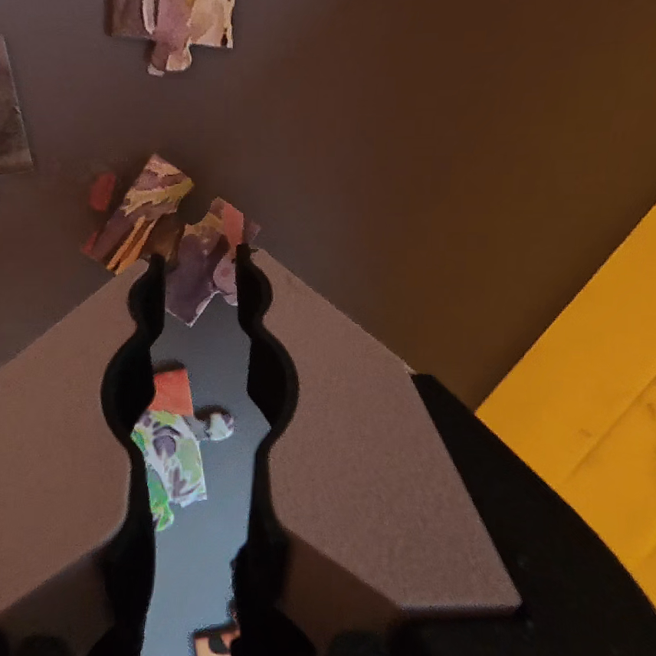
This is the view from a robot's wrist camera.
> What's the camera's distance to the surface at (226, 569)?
6.6 inches
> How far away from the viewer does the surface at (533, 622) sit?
2.7 inches
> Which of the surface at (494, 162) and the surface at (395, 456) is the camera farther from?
the surface at (494, 162)
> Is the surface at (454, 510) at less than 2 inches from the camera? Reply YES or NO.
NO
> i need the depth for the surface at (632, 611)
2.8 inches
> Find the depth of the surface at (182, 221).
6.2 inches
